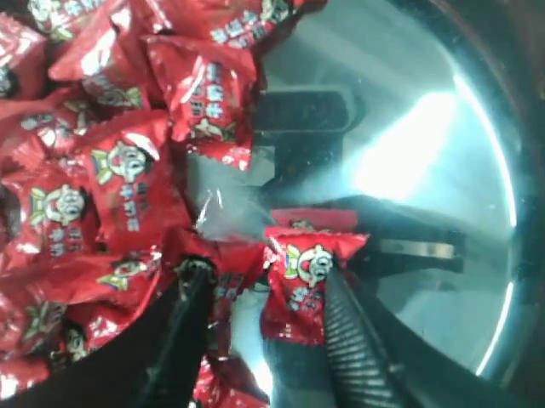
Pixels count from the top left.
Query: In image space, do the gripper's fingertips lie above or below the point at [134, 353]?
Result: above
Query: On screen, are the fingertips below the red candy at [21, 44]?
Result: yes
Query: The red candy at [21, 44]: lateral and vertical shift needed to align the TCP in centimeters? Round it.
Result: 6 centimeters left and 7 centimeters up
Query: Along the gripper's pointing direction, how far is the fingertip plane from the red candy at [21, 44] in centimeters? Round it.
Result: around 1 centimeter
